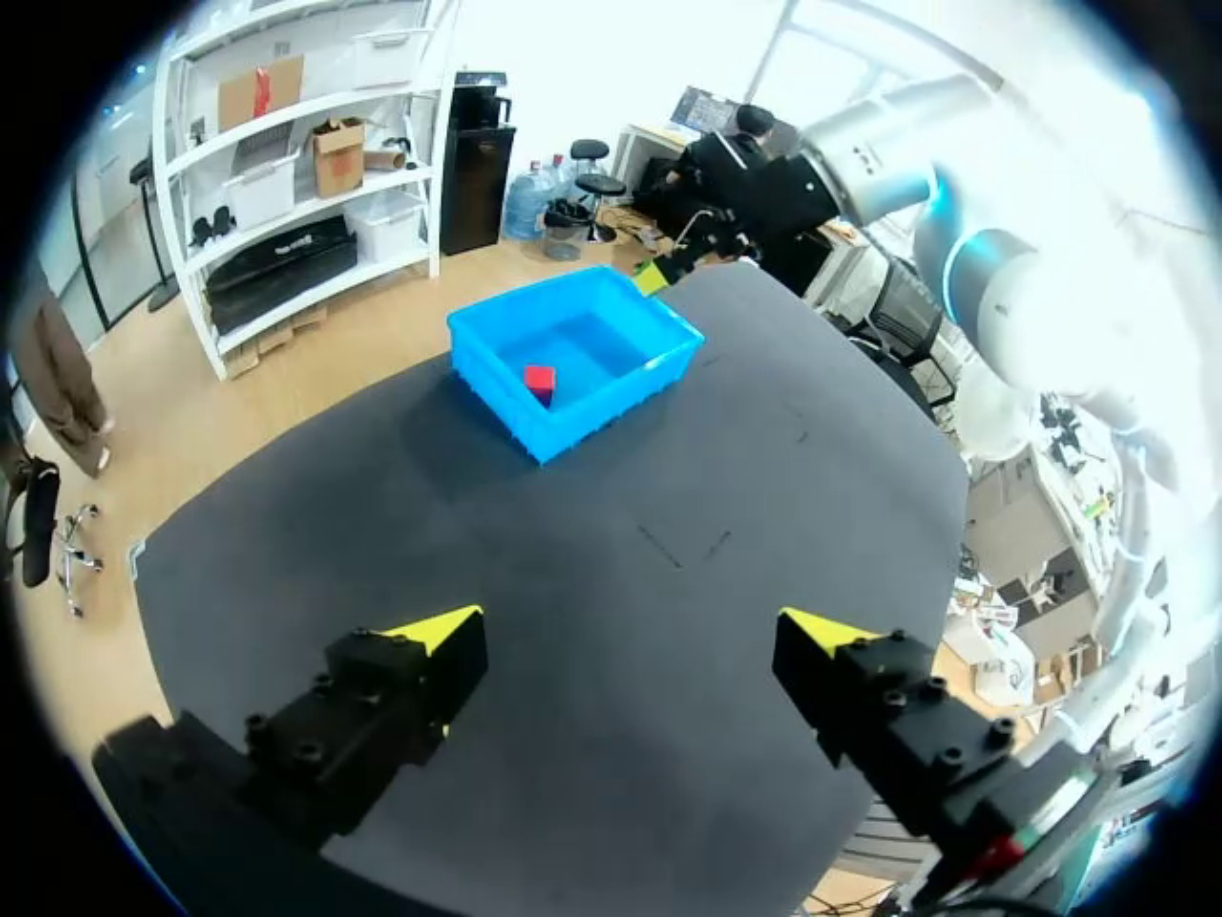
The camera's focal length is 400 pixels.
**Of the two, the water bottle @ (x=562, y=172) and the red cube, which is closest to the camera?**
The red cube.

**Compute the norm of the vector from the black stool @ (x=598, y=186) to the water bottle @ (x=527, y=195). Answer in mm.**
381 millimeters.

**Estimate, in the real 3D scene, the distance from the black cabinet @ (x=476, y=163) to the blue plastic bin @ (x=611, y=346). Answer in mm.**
1652 millimeters.

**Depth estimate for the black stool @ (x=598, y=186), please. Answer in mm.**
1773 millimeters.

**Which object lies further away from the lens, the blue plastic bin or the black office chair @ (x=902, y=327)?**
The black office chair.

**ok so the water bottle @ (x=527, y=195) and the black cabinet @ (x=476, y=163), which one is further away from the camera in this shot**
The water bottle.

